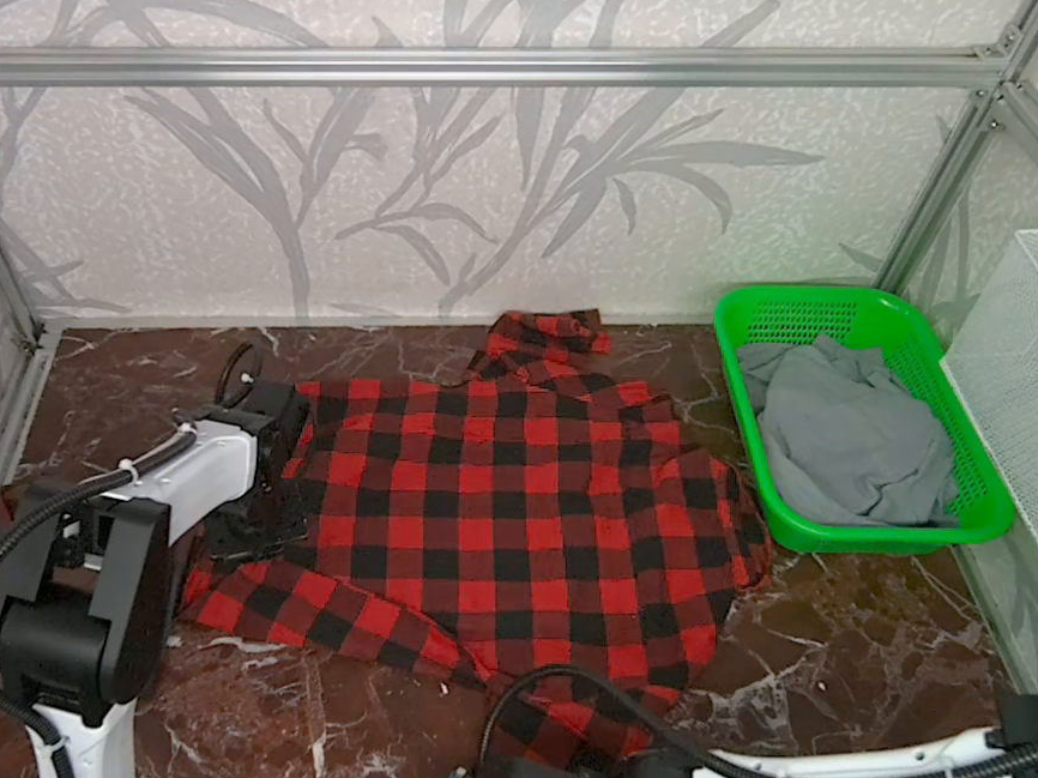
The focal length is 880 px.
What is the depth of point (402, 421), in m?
1.107
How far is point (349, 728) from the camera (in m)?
0.887
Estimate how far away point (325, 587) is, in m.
0.972
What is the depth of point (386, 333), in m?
1.243
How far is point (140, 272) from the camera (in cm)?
122.6
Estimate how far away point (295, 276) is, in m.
1.236
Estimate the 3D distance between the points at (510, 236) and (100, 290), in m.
0.580
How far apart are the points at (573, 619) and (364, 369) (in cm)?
44.7
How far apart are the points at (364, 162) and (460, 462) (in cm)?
39.0
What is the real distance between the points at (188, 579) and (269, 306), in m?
0.446
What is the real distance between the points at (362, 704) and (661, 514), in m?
0.407
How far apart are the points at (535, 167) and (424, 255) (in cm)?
19.5
